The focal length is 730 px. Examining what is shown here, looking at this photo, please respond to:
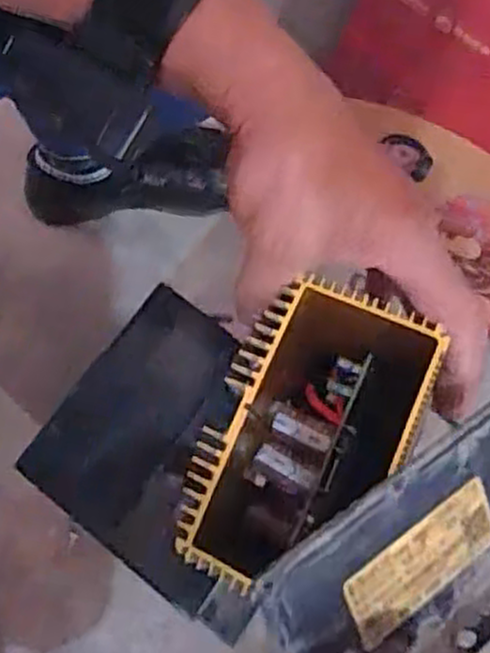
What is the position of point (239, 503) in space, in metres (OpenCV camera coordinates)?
(-0.004, 0.078, 0.358)

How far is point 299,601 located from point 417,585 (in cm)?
4.9

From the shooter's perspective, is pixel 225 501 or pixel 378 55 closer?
pixel 225 501

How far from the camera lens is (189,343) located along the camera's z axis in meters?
0.497

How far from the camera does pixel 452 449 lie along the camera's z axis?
27.7 centimetres

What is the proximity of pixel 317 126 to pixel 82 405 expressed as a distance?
0.282 meters

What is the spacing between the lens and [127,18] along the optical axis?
0.275 meters

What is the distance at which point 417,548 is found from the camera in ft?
0.910

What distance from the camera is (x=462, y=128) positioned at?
1.762 feet

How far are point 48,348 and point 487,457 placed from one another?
0.535 meters

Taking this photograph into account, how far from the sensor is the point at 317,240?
29.5 cm

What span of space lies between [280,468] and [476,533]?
0.262ft

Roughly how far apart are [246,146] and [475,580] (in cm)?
18.1

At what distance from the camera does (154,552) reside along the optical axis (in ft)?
1.558

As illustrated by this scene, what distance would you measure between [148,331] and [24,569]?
33.7 cm

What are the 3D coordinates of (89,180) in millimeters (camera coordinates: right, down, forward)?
(-146, -138, 665)

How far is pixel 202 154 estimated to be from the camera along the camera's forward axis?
2.384 feet

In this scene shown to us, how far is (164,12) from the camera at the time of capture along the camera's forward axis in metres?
0.272

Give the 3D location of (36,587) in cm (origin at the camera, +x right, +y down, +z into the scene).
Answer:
(-19.5, 23.3, 71.4)
